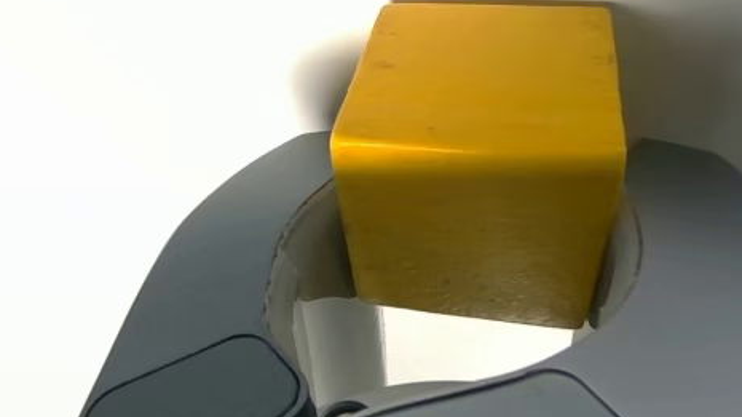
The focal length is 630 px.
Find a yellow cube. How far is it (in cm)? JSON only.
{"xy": [477, 138], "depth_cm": 8.6}
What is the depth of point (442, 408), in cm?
6.1
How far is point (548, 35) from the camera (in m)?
0.10
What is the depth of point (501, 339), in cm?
18.7
